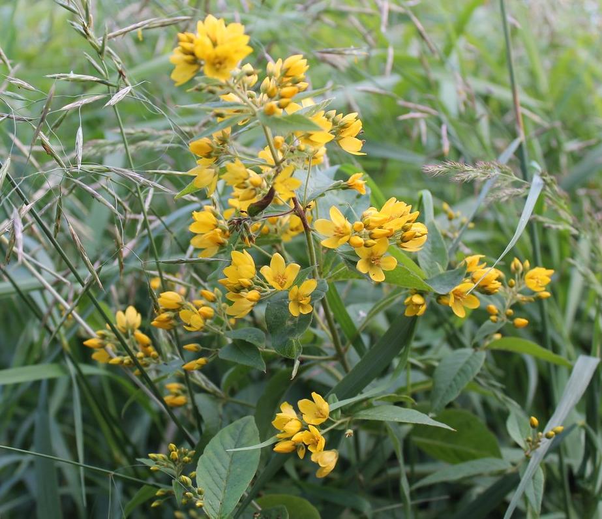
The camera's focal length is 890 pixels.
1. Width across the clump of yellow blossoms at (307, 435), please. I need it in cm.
2.8 cm
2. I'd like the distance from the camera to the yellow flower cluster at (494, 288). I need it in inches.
17.6 in
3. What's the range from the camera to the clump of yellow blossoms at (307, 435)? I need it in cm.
40.6 cm
